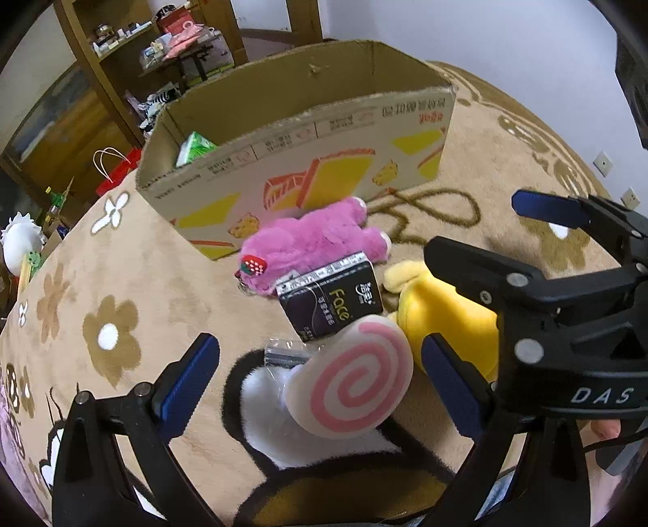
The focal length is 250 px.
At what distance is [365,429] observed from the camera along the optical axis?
0.11m

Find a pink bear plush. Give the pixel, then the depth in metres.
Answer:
(312, 243), 0.173 metres

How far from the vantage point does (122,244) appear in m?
0.26

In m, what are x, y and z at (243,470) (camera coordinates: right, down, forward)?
(-0.063, 0.168, 0.146)

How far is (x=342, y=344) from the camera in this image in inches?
5.11

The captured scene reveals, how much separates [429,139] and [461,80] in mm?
376

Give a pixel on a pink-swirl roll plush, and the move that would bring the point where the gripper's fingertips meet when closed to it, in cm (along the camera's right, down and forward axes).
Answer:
(350, 379), offset (1.6, 2.5, -0.9)

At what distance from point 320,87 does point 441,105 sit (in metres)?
0.15

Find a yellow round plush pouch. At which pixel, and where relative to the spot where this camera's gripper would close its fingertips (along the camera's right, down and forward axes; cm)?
(445, 320), offset (7.7, -0.1, 0.6)

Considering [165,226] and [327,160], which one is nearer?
[327,160]

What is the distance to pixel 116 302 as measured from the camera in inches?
8.69

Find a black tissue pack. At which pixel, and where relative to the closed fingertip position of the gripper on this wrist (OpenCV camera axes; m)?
[332,302], offset (0.008, -0.010, 0.032)

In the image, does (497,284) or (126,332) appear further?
(126,332)

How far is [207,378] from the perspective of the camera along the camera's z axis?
0.09m

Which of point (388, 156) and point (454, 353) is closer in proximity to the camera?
point (454, 353)

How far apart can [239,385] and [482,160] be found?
34.3 centimetres

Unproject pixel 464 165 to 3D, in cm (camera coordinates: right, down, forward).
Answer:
(16.1, -11.1, 23.1)

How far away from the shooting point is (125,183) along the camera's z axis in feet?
1.03

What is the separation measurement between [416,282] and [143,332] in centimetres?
25.5

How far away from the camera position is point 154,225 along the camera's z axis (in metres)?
0.26

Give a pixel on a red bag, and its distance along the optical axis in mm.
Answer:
[115,172], 603 mm

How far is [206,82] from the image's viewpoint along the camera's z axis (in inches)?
7.23
